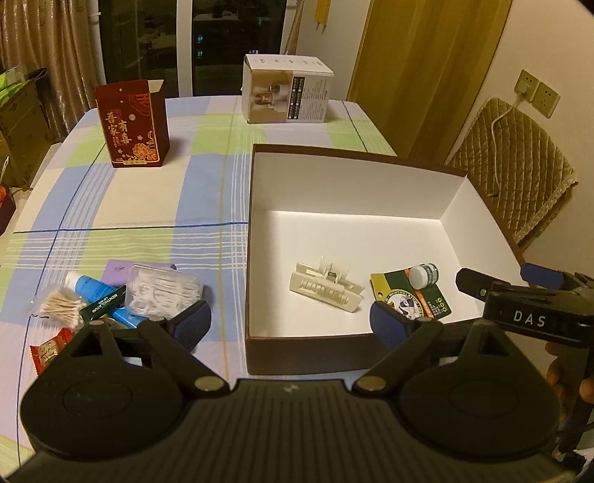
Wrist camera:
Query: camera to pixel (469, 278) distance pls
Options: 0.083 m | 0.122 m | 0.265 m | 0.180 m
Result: 0.180 m
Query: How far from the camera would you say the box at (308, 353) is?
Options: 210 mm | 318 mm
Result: 210 mm
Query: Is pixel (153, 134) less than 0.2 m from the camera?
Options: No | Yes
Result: No
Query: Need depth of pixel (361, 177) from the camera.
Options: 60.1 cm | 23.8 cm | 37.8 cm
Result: 37.8 cm
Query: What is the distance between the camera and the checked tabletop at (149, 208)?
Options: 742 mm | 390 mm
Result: 390 mm
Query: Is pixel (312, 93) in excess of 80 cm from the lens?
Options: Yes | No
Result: No
